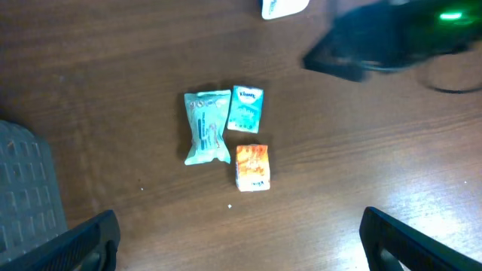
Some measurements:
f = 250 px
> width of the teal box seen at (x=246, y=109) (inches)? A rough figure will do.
2
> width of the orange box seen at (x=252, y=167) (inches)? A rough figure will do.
2
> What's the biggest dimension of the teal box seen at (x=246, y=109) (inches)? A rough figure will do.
3
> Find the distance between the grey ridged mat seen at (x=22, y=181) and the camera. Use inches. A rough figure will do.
12
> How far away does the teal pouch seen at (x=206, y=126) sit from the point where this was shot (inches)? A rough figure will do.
15
